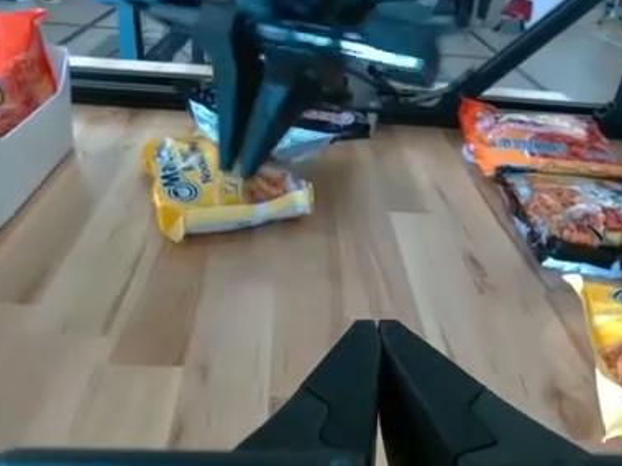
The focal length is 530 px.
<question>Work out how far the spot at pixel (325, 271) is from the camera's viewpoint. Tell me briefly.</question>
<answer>About 34.8 cm from the camera.</answer>
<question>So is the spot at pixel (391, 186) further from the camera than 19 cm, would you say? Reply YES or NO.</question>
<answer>YES.</answer>
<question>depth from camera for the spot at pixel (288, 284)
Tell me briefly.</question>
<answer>The depth is 33.4 cm.</answer>
